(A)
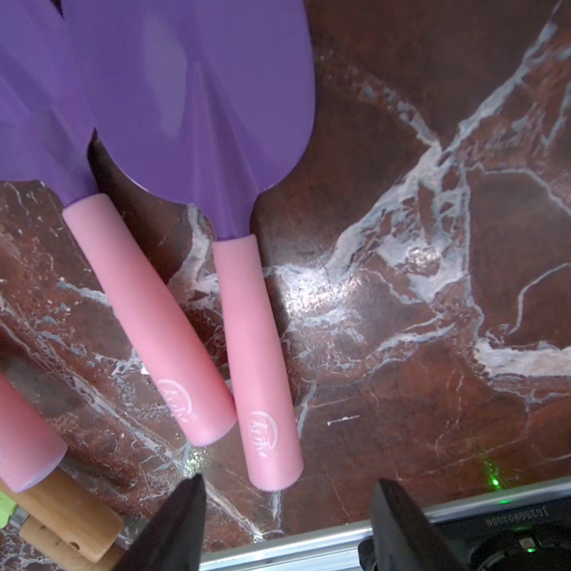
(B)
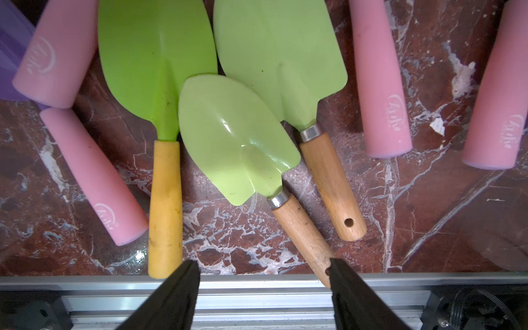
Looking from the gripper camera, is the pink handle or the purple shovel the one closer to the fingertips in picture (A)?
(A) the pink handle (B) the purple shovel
A
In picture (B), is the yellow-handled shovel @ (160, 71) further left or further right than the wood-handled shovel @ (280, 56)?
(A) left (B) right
A
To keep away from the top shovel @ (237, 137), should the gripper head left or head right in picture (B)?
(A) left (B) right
B
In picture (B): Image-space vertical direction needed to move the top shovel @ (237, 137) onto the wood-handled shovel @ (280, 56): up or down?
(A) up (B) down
A
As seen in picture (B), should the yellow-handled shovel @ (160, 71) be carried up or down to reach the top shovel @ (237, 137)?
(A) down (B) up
A
